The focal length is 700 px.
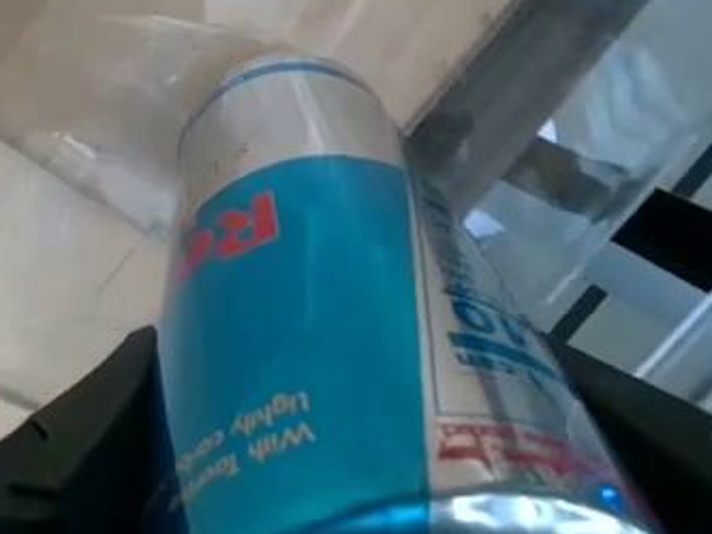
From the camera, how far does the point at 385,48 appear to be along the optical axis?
188 mm

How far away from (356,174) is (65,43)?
0.287ft

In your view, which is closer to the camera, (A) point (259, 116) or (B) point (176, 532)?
(B) point (176, 532)

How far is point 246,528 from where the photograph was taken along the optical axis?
0.065m

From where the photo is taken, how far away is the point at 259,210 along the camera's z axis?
100 millimetres

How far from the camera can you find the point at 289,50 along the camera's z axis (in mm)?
177

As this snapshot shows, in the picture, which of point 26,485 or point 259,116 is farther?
point 259,116

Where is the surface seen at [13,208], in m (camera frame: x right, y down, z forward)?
(-0.083, -0.014, 0.161)

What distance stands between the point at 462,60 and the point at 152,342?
136 mm

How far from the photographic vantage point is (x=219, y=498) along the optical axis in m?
0.068

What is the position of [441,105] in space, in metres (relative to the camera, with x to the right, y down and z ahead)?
(0.024, -0.046, 0.203)

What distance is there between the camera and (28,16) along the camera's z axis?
0.146 meters

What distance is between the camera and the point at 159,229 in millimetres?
181

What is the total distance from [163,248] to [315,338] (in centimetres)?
11.6

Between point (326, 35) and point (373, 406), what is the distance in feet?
0.429

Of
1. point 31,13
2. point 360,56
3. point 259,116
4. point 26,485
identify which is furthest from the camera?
point 360,56

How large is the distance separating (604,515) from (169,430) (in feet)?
0.152

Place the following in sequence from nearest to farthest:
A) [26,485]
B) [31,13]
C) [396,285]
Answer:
[26,485]
[396,285]
[31,13]

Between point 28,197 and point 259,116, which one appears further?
point 28,197

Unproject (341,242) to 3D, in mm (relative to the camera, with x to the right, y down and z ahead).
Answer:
(-2, -3, 93)

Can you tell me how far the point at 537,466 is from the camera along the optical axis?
0.070 meters

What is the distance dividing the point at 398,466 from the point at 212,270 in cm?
4.1

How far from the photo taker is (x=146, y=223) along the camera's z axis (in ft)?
0.586
